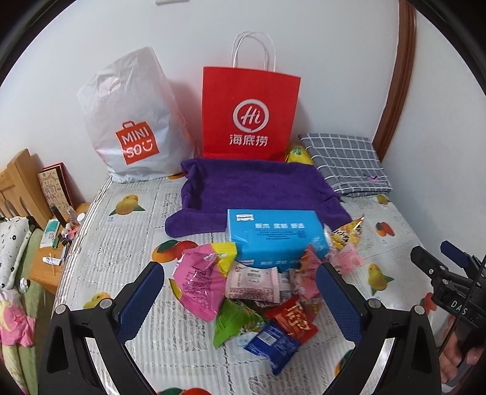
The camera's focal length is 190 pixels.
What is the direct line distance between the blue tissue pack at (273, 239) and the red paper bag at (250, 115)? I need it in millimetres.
297mm

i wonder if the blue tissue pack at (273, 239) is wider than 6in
no

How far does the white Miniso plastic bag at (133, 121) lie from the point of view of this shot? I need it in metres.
0.316m

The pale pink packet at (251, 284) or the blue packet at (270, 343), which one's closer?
the blue packet

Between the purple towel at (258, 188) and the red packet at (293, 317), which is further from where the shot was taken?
the purple towel

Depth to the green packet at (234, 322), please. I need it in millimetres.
178mm

